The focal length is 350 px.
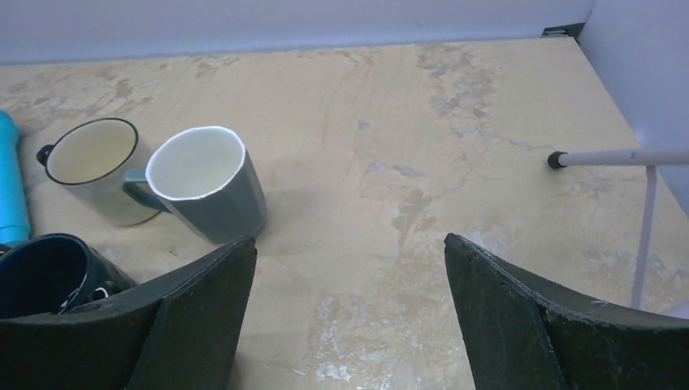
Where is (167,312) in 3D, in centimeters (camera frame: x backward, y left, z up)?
(-7.8, 4.1, -2.5)

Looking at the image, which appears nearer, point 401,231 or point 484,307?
point 484,307

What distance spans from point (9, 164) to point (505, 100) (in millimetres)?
635

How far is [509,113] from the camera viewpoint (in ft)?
1.523

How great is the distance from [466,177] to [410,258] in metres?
0.125

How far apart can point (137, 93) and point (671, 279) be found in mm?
700

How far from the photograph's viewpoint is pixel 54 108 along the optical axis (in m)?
0.518

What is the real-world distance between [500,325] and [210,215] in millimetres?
268

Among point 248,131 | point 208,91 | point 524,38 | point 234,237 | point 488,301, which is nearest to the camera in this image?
point 488,301

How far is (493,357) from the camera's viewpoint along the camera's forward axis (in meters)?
0.098

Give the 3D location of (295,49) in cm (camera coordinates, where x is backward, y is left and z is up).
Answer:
(-58.9, 9.3, 25.2)

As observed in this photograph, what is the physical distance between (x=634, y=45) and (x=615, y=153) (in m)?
0.301

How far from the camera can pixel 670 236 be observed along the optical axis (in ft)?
1.164

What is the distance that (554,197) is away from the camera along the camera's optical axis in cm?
38.7

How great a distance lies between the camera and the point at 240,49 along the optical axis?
0.598m

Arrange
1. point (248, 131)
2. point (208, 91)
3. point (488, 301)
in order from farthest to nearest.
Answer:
1. point (208, 91)
2. point (248, 131)
3. point (488, 301)

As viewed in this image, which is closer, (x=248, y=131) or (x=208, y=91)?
(x=248, y=131)

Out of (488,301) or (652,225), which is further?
(652,225)

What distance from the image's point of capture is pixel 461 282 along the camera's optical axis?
125 mm

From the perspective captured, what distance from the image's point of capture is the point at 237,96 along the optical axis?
51.1cm

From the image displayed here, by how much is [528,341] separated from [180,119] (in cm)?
51.7

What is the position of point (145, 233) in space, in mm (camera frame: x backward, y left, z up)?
(-390, 229, -38)

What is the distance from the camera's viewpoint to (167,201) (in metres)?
0.281
